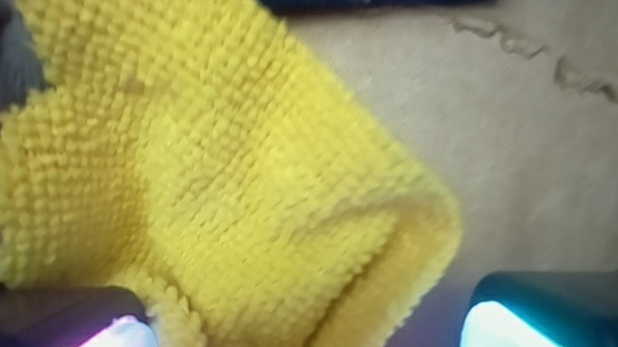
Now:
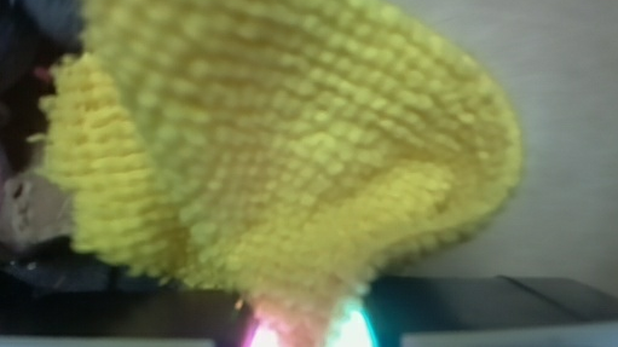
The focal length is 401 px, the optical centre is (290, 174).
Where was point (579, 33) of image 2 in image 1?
[445, 79]
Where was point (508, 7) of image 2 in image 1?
[382, 62]
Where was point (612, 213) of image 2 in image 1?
[484, 234]
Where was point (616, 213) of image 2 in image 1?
[487, 234]
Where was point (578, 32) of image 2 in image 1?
[444, 78]
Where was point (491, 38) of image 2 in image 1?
[368, 89]
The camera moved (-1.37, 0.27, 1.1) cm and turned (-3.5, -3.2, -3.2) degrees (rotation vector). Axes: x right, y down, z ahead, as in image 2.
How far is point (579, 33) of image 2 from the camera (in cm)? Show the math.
Same point in image 1: (445, 79)
Lens distortion: too large to triangulate
Depth by eye ≈ 6.7 cm
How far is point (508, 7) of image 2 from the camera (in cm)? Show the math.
Same point in image 1: (382, 62)
Lens distortion: too large to triangulate
Depth by eye ≈ 6.8 cm
